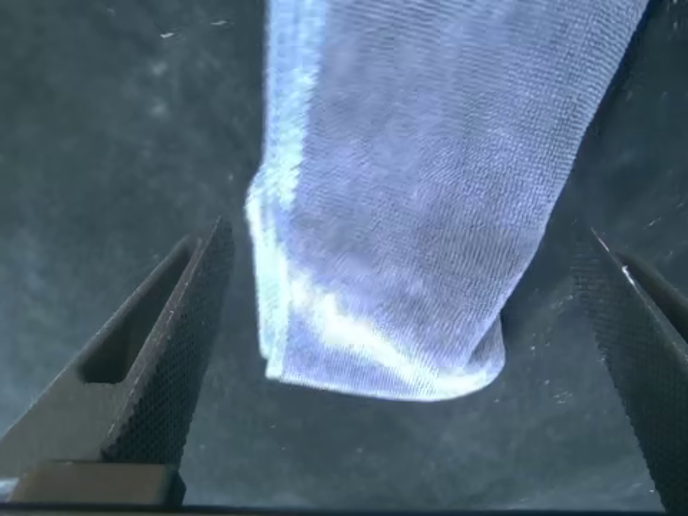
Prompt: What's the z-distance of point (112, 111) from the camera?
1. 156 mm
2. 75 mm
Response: 1

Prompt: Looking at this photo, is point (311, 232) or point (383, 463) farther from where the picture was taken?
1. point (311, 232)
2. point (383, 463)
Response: 2

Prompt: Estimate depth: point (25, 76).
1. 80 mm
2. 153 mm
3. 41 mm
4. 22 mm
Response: 2

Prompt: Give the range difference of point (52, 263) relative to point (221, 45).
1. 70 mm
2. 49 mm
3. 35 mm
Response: 2

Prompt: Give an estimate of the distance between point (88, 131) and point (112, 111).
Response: 13 mm

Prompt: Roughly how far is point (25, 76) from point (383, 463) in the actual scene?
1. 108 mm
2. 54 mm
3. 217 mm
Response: 3

